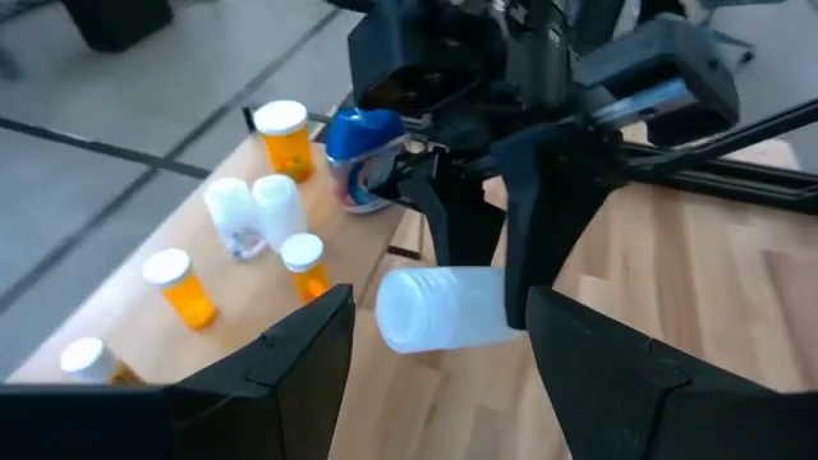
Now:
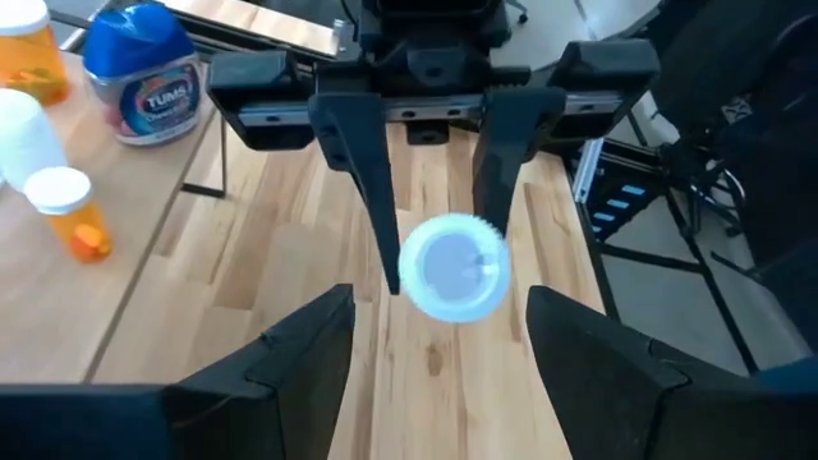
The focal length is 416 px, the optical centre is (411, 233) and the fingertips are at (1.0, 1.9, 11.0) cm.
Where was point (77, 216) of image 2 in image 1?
[311, 273]
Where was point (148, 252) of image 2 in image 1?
[358, 305]
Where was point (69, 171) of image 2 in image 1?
[309, 237]
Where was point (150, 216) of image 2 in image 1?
[361, 274]
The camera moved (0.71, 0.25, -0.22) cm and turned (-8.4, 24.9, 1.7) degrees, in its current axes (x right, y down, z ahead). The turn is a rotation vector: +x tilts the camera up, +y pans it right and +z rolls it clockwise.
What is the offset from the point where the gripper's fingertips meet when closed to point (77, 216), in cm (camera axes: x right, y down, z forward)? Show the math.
In image 1: (311, 273)
Lens distortion: small
Corrected for the turn = (311, 273) rotated by (8.4, -24.9, -1.7) degrees = (83, 220)
Parallax in x = 83 - 77 = 6 px, too small to triangulate
Estimated depth ≈ 22.4 cm
Right of the camera ≈ -18.3 cm
Down from the camera ≈ -0.9 cm
Offset = (right, down, depth) - fingertips = (-18.3, -0.9, 22.4) - (1.0, 1.9, 11.0) = (-19.3, -2.8, 11.4) cm
If I closed now, would that point be between the fingertips? no
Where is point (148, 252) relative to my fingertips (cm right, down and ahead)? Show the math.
In image 1: (358, 305)
Lens distortion: small
Corrected for the turn = (358, 305) rotated by (8.4, -24.9, -1.7) degrees = (154, 254)
Parallax in x = 154 - 148 = 6 px, too small to triangulate
Estimated depth ≈ 27.8 cm
Right of the camera ≈ -17.8 cm
Down from the camera ≈ 1.3 cm
Offset = (right, down, depth) - fingertips = (-17.8, 1.3, 27.8) - (1.0, 1.9, 11.0) = (-18.8, -0.6, 16.8) cm
If I closed now, would that point be between the fingertips? no
